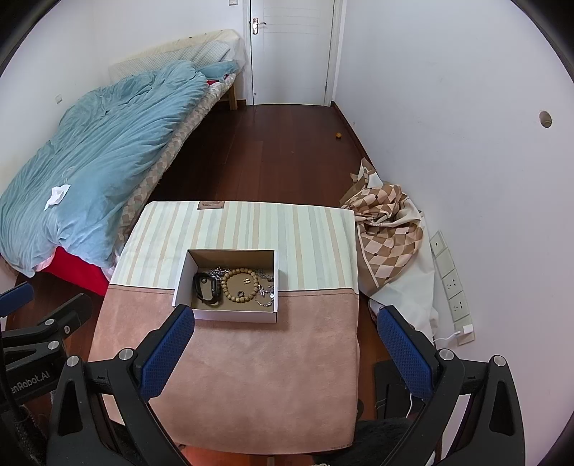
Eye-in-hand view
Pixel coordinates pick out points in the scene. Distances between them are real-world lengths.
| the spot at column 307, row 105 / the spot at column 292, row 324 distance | 244 cm. |
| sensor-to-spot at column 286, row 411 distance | 30 cm. |
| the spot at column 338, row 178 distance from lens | 135 cm. |
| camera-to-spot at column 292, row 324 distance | 40 cm. |
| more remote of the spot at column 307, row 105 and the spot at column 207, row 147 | The spot at column 307, row 105. |
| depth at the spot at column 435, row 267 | 73 cm. |
